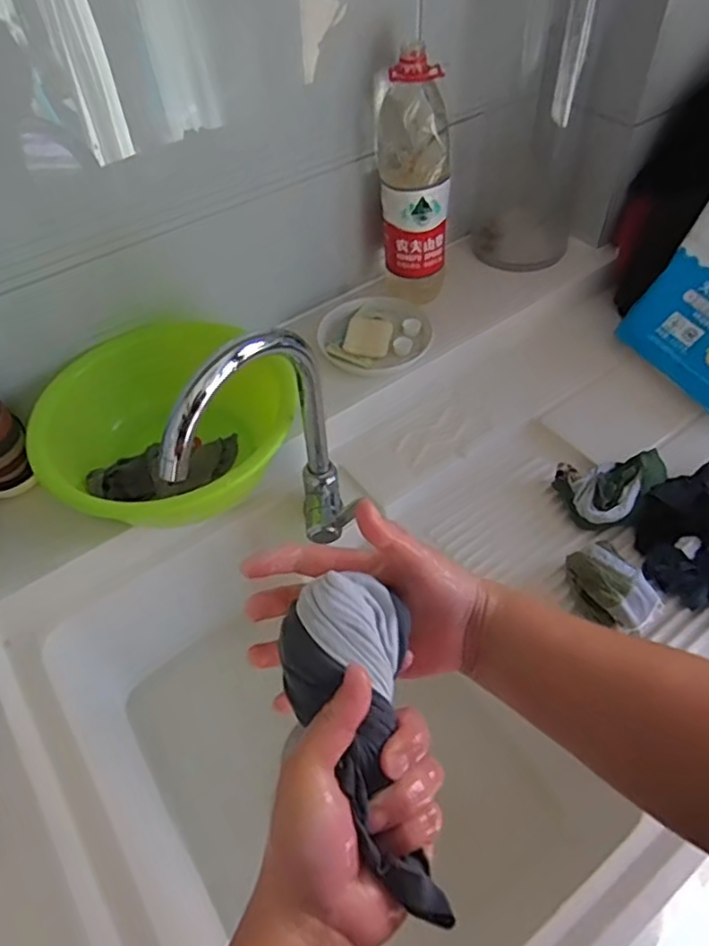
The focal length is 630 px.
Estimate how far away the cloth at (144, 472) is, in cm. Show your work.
Edge pixels: (85, 485), (237, 458)
True span ≈ 17.3 cm
Apparent span = √((237 − 85)² + (485 − 458)²) = 154 px
Depth = focal length × true span ÷ apparent span = 630 × 17.3 ÷ 154 = 70.8 cm
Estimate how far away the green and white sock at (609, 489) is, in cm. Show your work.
Edge pixels: (551, 487), (667, 469)
True span ≈ 13.4 cm
Apparent span = √((667 − 551)² + (487 − 469)²) = 117 px
Depth = focal length × true span ÷ apparent span = 630 × 13.4 ÷ 117 = 72.2 cm
